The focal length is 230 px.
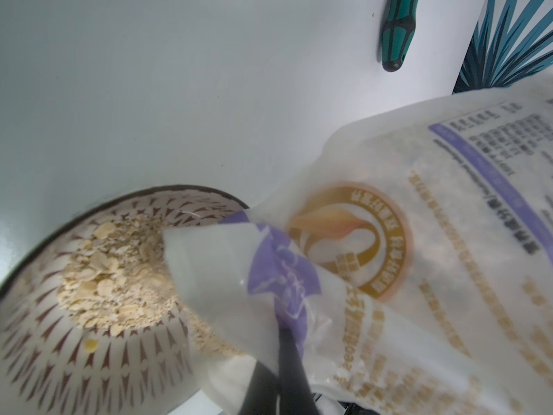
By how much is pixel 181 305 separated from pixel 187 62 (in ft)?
0.449

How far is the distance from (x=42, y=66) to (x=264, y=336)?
12.9cm

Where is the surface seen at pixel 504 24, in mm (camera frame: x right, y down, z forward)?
(465, -350, 468)

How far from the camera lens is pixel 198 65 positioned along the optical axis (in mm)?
131

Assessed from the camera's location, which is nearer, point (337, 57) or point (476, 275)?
point (476, 275)

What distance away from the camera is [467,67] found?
51.2 cm

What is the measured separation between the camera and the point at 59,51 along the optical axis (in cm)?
9.3

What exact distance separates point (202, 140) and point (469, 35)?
598 millimetres

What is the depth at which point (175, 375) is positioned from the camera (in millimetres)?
132

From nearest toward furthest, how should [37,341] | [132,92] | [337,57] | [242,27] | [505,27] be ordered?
[37,341], [132,92], [242,27], [337,57], [505,27]

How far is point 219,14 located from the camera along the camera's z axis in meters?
0.130

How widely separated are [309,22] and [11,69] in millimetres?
175

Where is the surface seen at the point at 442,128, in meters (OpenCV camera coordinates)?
(0.065, -0.029, 0.090)

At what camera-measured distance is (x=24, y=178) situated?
0.320 ft

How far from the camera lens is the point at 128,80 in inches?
4.37

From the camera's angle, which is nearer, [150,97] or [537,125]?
[537,125]

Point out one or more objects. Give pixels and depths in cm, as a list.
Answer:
- breakfast bowl [53,358]: 9.8 cm

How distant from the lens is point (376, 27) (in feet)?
0.781
